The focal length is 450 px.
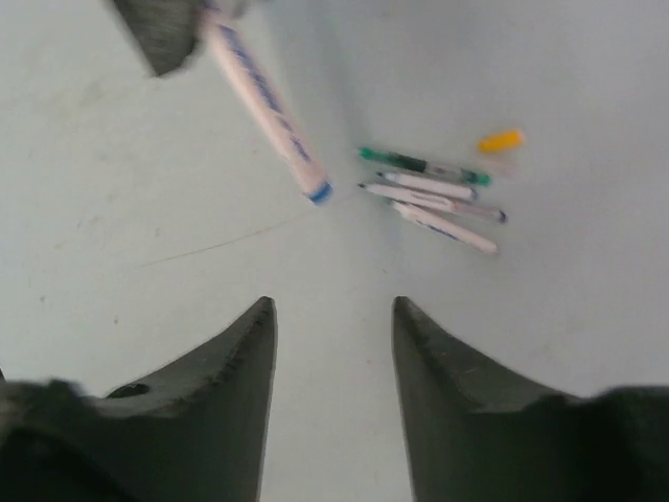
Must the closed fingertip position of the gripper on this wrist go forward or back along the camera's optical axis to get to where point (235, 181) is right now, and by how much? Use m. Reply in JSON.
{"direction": "forward", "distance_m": 0.165}

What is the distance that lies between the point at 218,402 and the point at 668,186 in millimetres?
515

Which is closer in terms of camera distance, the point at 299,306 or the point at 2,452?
the point at 2,452

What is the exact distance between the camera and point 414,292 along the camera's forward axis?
1.191 feet

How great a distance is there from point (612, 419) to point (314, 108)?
1.042 ft

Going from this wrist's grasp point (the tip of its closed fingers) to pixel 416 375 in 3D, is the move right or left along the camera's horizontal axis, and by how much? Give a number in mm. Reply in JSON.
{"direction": "right", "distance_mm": 19}

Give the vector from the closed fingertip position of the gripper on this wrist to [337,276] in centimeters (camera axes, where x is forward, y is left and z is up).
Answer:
(19.3, -0.3, -0.1)

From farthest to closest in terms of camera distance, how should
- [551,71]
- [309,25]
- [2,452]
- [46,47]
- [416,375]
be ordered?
[551,71] > [309,25] > [46,47] > [416,375] > [2,452]

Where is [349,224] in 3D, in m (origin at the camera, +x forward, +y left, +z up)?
(0.342, -0.012, 0.020)

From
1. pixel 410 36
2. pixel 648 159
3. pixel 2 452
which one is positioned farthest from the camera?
pixel 648 159

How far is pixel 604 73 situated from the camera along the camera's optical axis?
1.341ft

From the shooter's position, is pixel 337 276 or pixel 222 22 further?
pixel 337 276

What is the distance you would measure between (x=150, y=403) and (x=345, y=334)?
0.286 meters

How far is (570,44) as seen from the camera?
1.296ft

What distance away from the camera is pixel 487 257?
1.254 feet

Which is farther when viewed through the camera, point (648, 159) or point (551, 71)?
point (648, 159)

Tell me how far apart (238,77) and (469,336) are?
0.990 feet

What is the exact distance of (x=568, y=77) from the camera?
15.60 inches

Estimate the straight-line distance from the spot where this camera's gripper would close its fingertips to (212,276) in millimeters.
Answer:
184

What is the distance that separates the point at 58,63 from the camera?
276mm

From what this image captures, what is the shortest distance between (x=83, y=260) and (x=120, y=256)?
0.022 meters

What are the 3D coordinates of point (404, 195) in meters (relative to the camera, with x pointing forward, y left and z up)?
(0.346, -0.053, 0.043)

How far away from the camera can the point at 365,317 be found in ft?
1.153

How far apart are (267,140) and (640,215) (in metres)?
0.367

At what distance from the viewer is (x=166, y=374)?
0.087m

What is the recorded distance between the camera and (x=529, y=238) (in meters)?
0.395

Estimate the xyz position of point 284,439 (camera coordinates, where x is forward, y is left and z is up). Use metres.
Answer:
(0.338, 0.037, -0.142)
